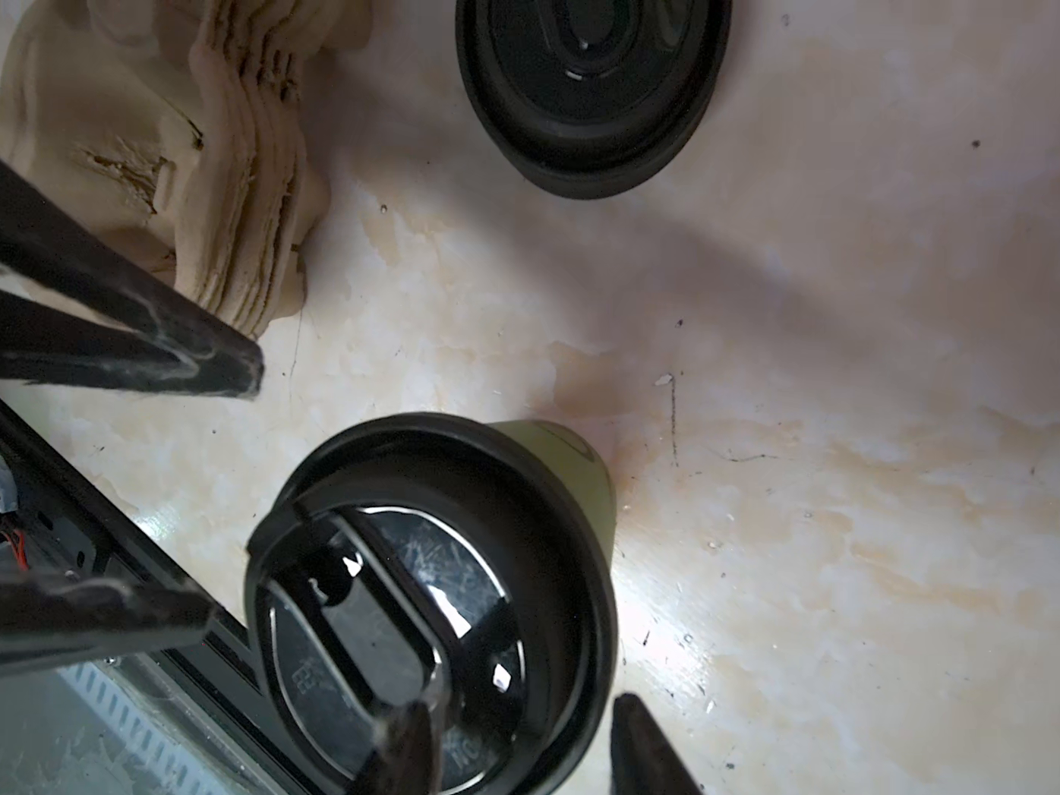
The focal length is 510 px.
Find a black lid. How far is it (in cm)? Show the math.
Position in the image: (587, 77)
Edges: (470, 99), (708, 99)
Apparent size = 708 - 470 = 238 px
Real size: about 7.9 cm
Depth = focal length * real size / apparent size = 510 * 7.9 / 238 = 16.9 cm
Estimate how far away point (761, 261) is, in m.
0.19
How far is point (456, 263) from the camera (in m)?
0.22
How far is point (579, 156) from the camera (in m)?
0.17
